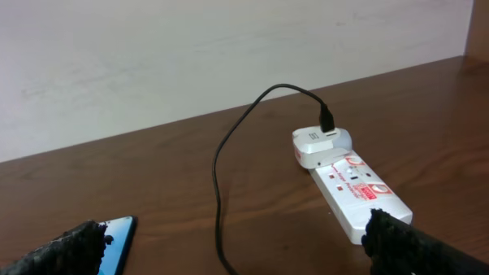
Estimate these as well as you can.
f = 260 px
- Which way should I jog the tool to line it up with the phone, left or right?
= left
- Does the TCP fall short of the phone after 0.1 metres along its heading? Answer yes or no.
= yes
